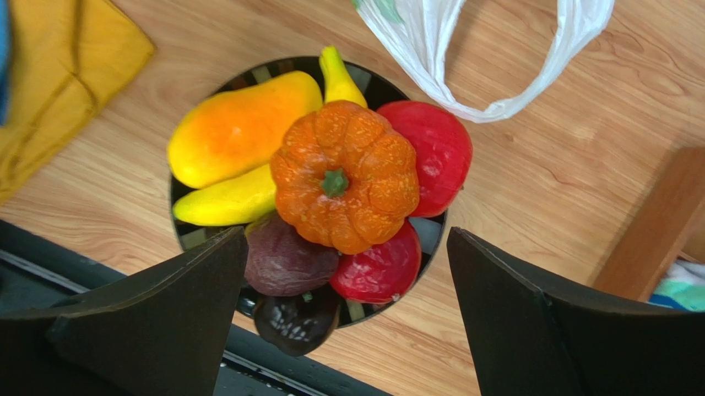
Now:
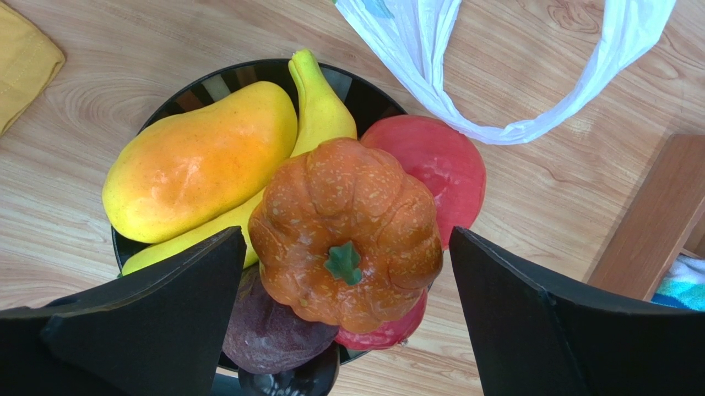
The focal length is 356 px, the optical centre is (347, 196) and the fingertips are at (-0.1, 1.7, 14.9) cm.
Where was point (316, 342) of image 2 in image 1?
[315, 269]
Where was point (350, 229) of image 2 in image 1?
[341, 158]
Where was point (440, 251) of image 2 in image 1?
[414, 190]
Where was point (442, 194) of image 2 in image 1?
[429, 159]
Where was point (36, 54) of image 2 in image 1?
[135, 47]
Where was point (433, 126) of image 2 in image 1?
[431, 108]
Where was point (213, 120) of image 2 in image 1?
[256, 95]
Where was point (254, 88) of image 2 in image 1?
[290, 75]
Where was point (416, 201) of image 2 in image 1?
[394, 142]
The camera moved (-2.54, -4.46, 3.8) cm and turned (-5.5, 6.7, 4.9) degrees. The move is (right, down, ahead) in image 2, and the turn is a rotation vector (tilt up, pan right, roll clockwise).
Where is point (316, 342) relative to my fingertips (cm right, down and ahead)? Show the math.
Match in image 1: (315, 269)
Lens distortion: small
Corrected for the turn = (315, 269) rotated by (5.5, -6.7, -4.9) degrees = (278, 239)
Disparity in y = 239 - 342 = -103 px
Pixels from centre = 239 - 196 = 43 px
Depth = (focal length * move down - pixels from centre * move ahead) / disparity = (356 * (-4.46) - 43 * 3.8) / (-103) = (-1587.76 - 163.4) / (-103) = -1751.16 / (-103) = 17.0 cm
Right of the camera = (x - centre x) * depth / focal length = (316 - 347) * 17.0 / 356 = -1.5 cm
Down from the camera = (y - centre y) * depth / focal length = (342 - 196) * 17.0 / 356 = 7.0 cm
From the fingertips = (right, down, depth) - fingertips = (-1.5, 7.0, 17.0) - (-0.1, 1.7, 14.9) = (-1.4, 5.3, 2.1) cm
Would the fingertips close on that exact spot? no
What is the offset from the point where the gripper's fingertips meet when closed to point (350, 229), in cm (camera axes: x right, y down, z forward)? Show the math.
Match in image 1: (341, 158)
Lens distortion: small
Corrected for the turn = (341, 158) rotated by (5.5, -6.7, -4.9) degrees = (294, 125)
Disparity in y = 125 - 229 = -104 px
Pixels from centre = 125 - 196 = -71 px
Depth = (focal length * move down - pixels from centre * move ahead) / disparity = (356 * (-4.46) - (-71) * 3.8) / (-104) = (-1587.76 - (-269.8)) / (-104) = -1317.96 / (-104) = 12.7 cm
Right of the camera = (x - centre x) * depth / focal length = (350 - 347) * 12.7 / 356 = 0.1 cm
Down from the camera = (y - centre y) * depth / focal length = (229 - 196) * 12.7 / 356 = 1.2 cm
From the fingertips = (right, down, depth) - fingertips = (0.1, 1.2, 12.7) - (-0.1, 1.7, 14.9) = (0.2, -0.5, -2.2) cm
Would the fingertips close on that exact spot? no
